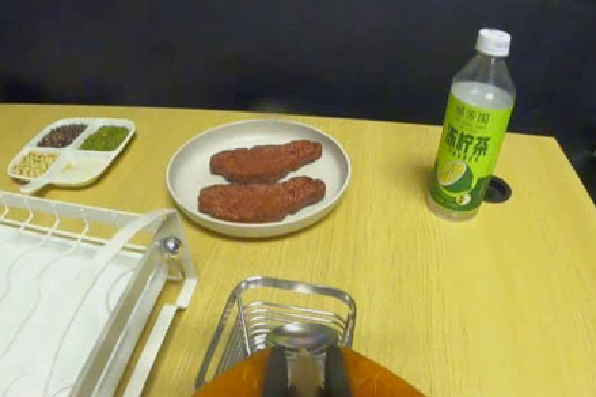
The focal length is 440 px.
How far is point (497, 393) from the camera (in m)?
0.272
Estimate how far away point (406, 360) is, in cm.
30.3
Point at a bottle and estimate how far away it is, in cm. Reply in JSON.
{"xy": [475, 127], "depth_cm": 36.8}
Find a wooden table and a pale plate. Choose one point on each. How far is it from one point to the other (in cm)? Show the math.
Wooden table: pixel (517, 312), depth ≈ 33.7 cm
Pale plate: pixel (189, 182), depth ≈ 47.4 cm
Difference across the image ≈ 33.5 cm
Depth difference = 47.4 − 33.7 = 13.7 cm
Total distance = √(difference across the image² + depth difference²) = √(33.5² + 13.7²) = 36.2 cm
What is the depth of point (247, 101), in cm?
69.2
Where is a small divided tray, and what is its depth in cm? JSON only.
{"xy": [72, 151], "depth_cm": 50.9}
